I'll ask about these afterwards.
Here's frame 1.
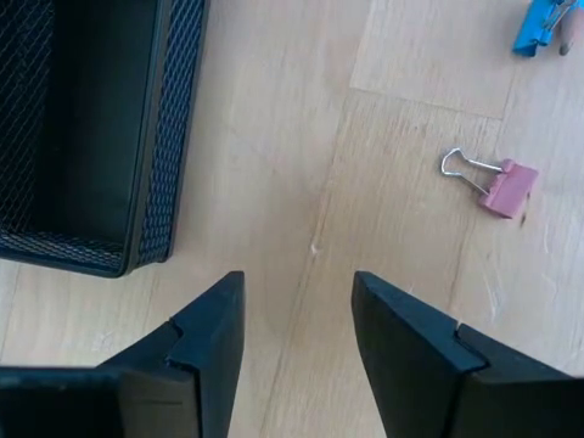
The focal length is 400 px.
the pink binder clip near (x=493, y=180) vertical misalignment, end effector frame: 0.026 m up
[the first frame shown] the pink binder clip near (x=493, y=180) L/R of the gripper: right
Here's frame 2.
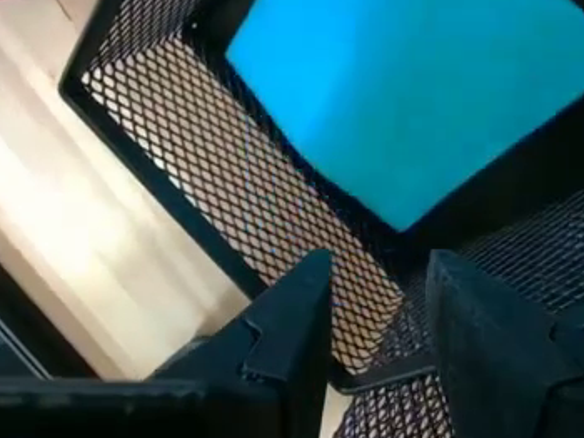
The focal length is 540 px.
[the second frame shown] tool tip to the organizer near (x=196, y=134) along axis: 0.039 m
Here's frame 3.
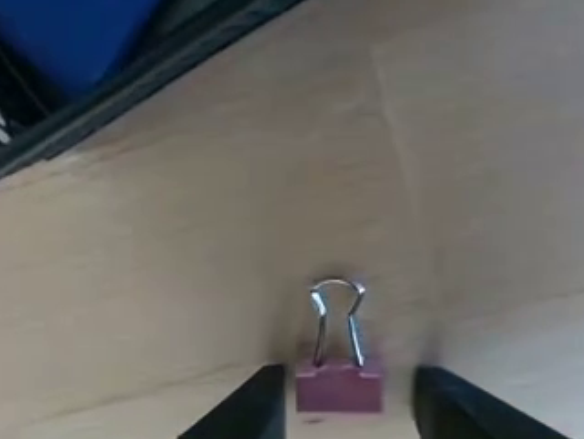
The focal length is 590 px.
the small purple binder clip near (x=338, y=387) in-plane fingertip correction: 0.001 m left; 0.008 m up
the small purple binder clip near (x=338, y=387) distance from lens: 0.096 m
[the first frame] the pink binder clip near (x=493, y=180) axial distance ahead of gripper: 0.021 m
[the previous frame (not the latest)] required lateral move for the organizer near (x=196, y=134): left
